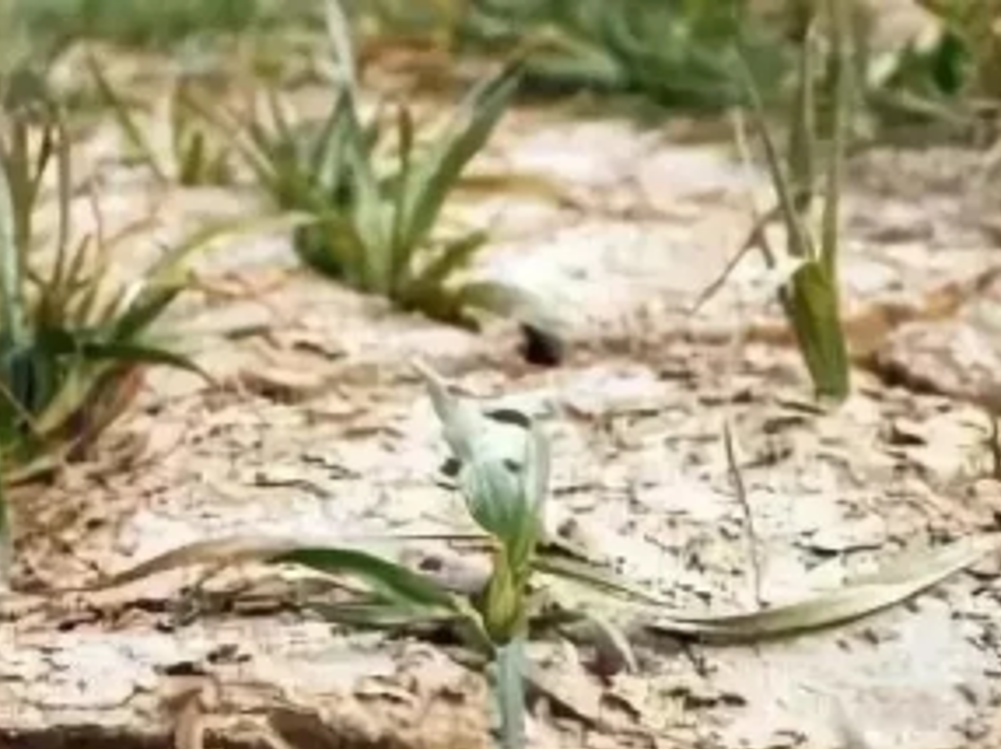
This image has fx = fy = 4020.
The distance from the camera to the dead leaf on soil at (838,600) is 737 millimetres.
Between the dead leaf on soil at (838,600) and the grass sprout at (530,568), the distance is 57 millimetres.
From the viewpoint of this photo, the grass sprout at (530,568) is 737 millimetres away.
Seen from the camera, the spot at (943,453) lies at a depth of 801 millimetres.
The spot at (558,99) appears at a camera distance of 1045 millimetres.
